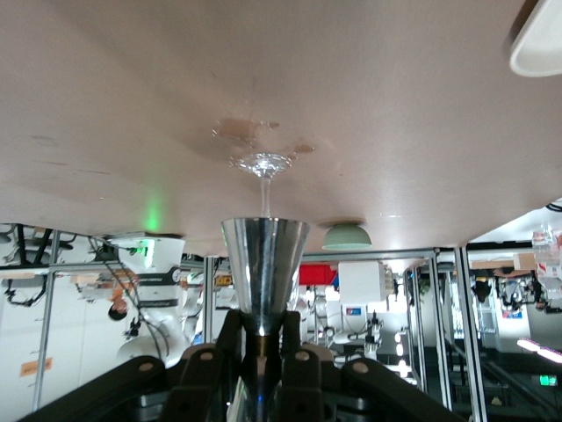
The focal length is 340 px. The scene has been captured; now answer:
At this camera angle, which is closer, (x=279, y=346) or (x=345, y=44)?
(x=279, y=346)

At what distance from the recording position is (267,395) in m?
0.14

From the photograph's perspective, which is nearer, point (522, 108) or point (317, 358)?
point (317, 358)

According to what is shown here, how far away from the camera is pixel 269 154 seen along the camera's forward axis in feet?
1.34

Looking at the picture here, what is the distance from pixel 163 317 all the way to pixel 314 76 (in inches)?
35.62

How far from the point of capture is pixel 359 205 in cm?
68.2

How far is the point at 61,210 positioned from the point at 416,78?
0.69m

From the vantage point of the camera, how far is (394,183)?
539 mm

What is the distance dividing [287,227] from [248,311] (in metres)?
0.04

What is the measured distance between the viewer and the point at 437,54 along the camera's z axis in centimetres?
23.5

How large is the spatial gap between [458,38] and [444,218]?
2.283ft

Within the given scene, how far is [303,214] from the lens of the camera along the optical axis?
2.531ft

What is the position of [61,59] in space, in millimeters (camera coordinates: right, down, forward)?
(-153, -107, 232)

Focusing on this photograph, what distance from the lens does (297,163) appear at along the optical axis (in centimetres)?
44.5

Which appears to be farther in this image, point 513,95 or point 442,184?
point 442,184

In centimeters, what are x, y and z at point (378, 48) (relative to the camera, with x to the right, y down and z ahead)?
(6.4, -11.2, 22.8)

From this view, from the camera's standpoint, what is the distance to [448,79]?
0.26m

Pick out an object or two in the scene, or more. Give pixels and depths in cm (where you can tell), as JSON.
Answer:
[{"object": "jigger", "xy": [263, 264], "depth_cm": 14.2}, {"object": "glass", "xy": [262, 167]}]
